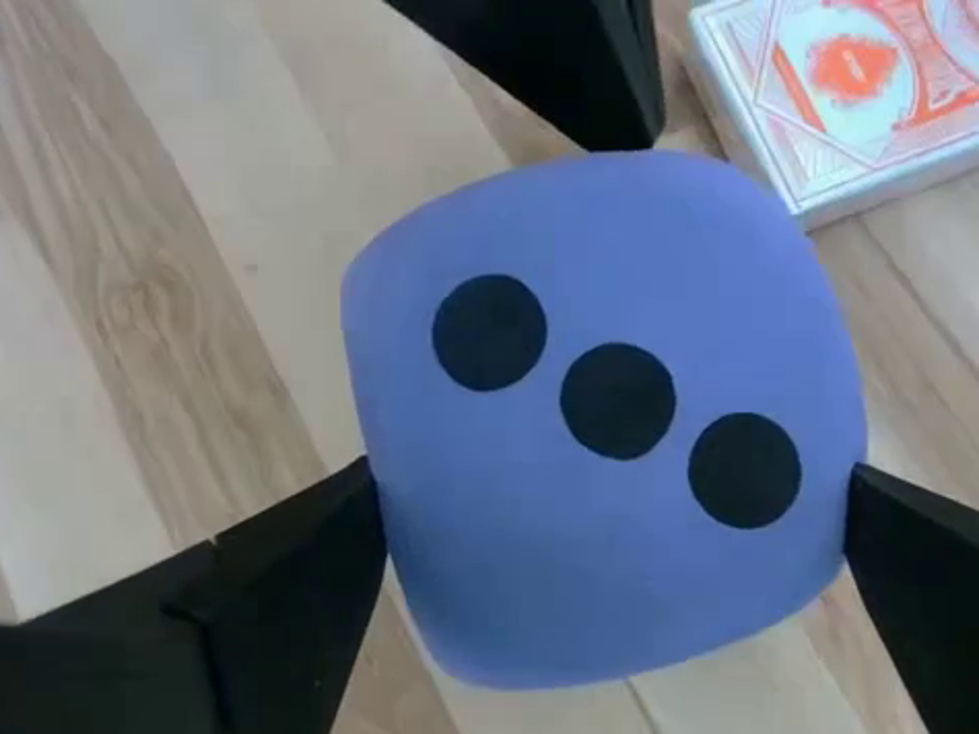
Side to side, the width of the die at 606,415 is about 75 mm.
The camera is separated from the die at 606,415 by 97 mm.
